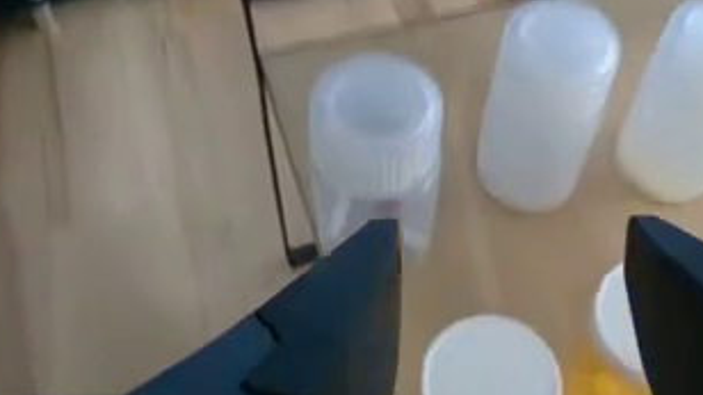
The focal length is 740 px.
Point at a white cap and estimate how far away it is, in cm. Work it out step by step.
Pixel: (489, 368)
Opposite edges: (423, 389), (560, 389)
Apparent size = 560 - 423 = 137 px
Actual size ~ 2.5 cm
Distance = focal length * actual size / apparent size = 740 * 2.5 / 137 = 13.5 cm
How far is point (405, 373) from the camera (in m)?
0.20
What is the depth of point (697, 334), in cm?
8.2
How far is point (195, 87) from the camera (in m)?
0.44
